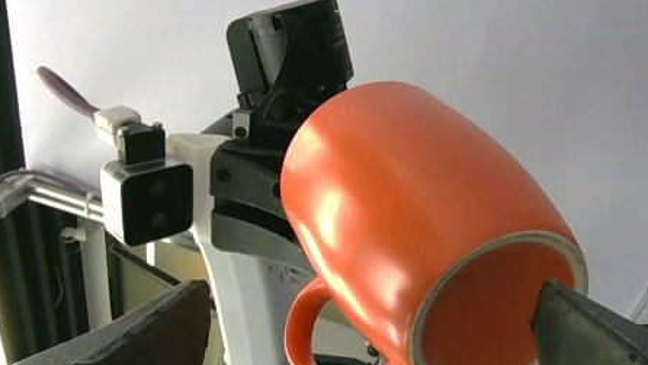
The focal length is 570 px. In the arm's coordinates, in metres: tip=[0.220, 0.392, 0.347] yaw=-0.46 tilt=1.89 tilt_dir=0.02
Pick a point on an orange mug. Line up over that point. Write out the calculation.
Orange mug: at (433, 240)
Going straight down, the gripper lands at: (427, 310)
Gap right in the picture ≈ 0.018 m
Gap up in the picture ≈ -0.005 m (as if seen from straight overhead; perspective puts the point's pixel above the landing spot)
Picture right, in the arm's axes = (cos(yaw), sin(yaw)) = (cos(-0.46), sin(-0.46)) = (0.896, -0.444)
Picture up, in the arm's axes = (-sin(yaw), cos(yaw)) = (0.444, 0.896)
Move = gap right × picture right + gap up × picture up = 0.018 × (0.896, -0.444) + (-0.005) × (0.444, 0.896) = (0.014, -0.012) m
Target = tip + move = (0.220, 0.392) + (0.014, -0.012) = (0.234, 0.380) m
Distance to move = √(0.014² + (-0.012)²) = 0.018 m
Already lined up (within 0.02 m)? 0.018 < 0.02, so yes
